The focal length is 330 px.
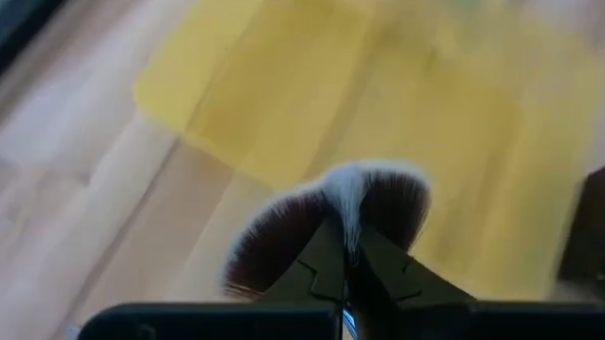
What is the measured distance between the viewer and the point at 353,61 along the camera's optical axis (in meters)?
0.27

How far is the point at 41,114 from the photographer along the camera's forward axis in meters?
0.24

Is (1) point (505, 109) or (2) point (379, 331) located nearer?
(2) point (379, 331)

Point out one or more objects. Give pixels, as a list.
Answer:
- broad black-bristled brush (282, 237)

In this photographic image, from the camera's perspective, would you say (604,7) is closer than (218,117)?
No

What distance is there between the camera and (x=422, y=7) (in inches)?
11.41

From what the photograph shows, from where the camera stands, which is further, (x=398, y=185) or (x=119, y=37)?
(x=119, y=37)

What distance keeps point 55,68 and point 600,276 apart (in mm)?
404

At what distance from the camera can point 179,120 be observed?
24.9 centimetres

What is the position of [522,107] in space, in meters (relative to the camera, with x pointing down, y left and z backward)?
(-0.053, -0.187, -0.272)

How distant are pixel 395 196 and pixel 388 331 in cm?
5.3

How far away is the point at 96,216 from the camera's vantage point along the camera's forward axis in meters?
0.23

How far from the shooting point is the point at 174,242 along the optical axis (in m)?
0.23

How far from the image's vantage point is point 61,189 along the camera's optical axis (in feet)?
0.76

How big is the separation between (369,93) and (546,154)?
155mm

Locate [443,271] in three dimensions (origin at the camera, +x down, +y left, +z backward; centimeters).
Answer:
(7.3, -10.2, -23.5)

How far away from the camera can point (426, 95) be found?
0.880ft

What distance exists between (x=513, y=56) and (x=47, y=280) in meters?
0.40
